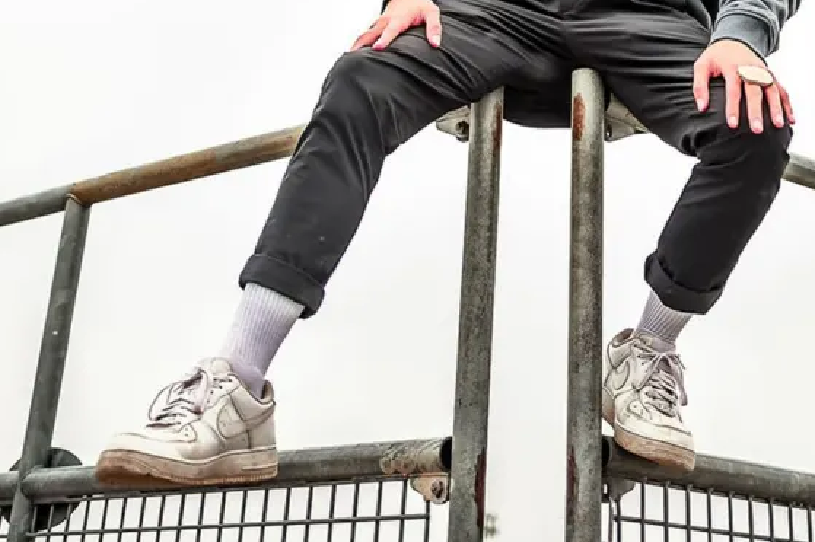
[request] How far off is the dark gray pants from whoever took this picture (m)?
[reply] 3.9
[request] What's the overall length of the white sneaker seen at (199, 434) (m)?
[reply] 0.3
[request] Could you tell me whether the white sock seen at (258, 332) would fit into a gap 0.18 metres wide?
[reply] yes
